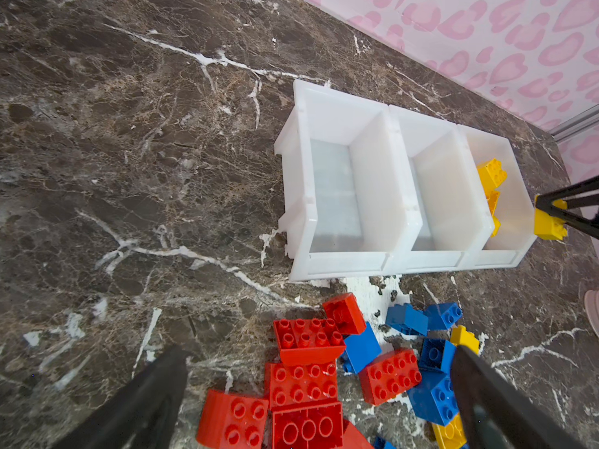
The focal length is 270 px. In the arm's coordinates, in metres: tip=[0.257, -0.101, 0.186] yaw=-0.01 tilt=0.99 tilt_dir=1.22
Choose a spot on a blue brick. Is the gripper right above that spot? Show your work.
Blue brick: pixel (443, 313)
Spot straight below the gripper: (225, 347)
Offset right in the picture ≈ 0.231 m
Offset up in the picture ≈ 0.029 m
Picture right, in the arm's axes = (cos(yaw), sin(yaw)) = (cos(-0.01), sin(-0.01)) = (1.000, -0.010)
Picture up, in the arm's axes = (-sin(yaw), cos(yaw)) = (0.010, 1.000)
Move = offset right × picture right + offset up × picture up = 0.231 × (1.000, -0.010) + 0.029 × (0.010, 1.000) = (0.231, 0.027) m
New position = tip + move = (0.257, -0.101) + (0.231, 0.027) = (0.488, -0.074) m
Length of the move = √(0.231² + 0.027²) = 0.233 m
Lined up (within 0.02 m)? 0.233 ≥ 0.02, so no
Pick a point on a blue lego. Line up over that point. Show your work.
Blue lego: pixel (362, 348)
Spot straight below the gripper: (225, 347)
Offset right in the picture ≈ 0.132 m
Offset up in the picture ≈ -0.002 m
Picture right, in the arm's axes = (cos(yaw), sin(yaw)) = (cos(-0.01), sin(-0.01)) = (1.000, -0.010)
Picture up, in the arm's axes = (-sin(yaw), cos(yaw)) = (0.010, 1.000)
Move = offset right × picture right + offset up × picture up = 0.132 × (1.000, -0.010) + (-0.002) × (0.010, 1.000) = (0.132, -0.003) m
New position = tip + move = (0.257, -0.101) + (0.132, -0.003) = (0.389, -0.104) m
Length of the move = √(0.132² + (-0.003)²) = 0.132 m
Already lined up (within 0.02 m)? 0.132 ≥ 0.02, so no
